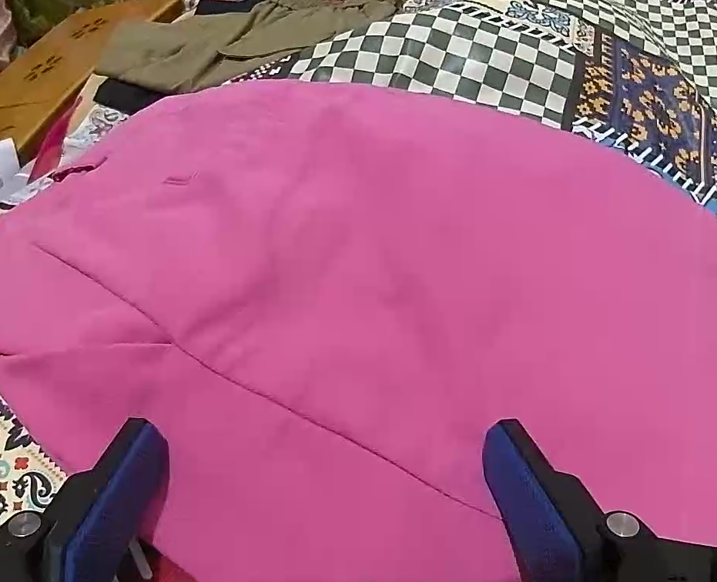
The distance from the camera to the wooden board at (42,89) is 55.2 centimetres.
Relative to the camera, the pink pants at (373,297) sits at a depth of 13.8 centimetres.
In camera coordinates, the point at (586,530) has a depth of 7.0 centimetres.
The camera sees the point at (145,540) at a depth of 9.0 centimetres.
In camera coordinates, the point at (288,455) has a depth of 10.7 centimetres.
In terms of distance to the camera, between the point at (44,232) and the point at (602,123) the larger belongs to the point at (602,123).
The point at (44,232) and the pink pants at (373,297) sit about 12.8 centimetres from each other.
